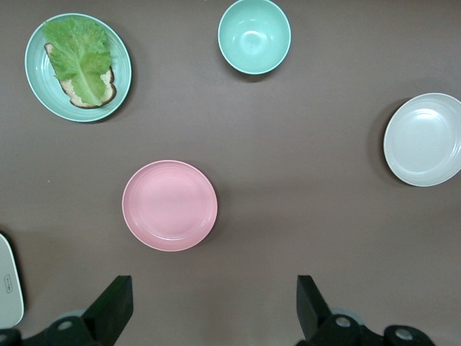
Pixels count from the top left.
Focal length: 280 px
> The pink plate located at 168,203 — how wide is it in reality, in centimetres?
19.7
